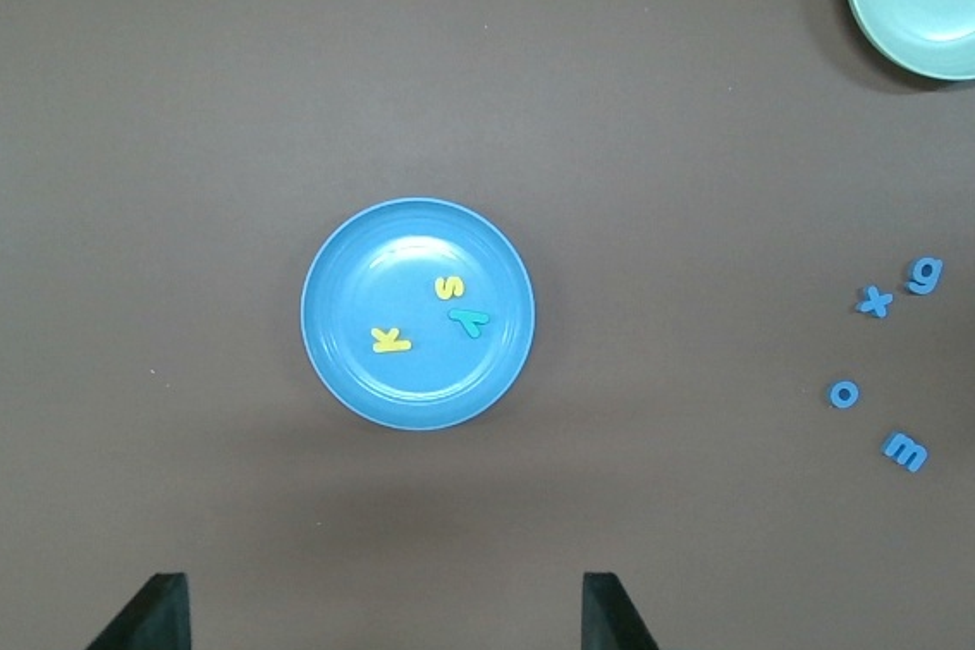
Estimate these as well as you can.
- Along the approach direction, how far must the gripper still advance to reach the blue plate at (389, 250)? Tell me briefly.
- Estimated 42.3 centimetres.
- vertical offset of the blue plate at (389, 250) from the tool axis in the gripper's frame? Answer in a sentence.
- Shift 10.0 centimetres up to line up.
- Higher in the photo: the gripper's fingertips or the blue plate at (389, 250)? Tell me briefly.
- The blue plate at (389, 250) is higher in the photo.
